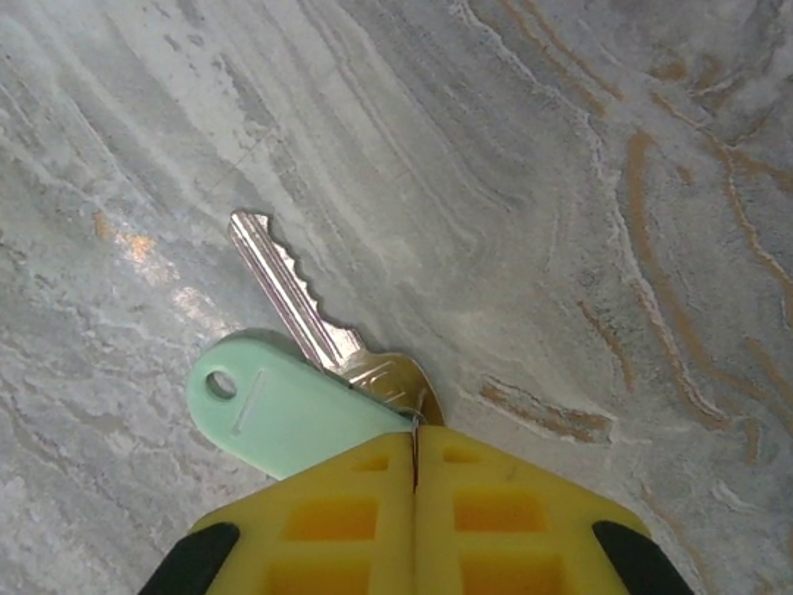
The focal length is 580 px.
**If the end effector should aim straight at the pale green key @ (x=281, y=404), what in-plane move is needed? I need it in inches.**
left 0.9; up 0.1

**What is the remaining forward travel for the fingers to reach the pale green key @ (x=281, y=404)? I need it in inches. Leave out the unit.**
0.5

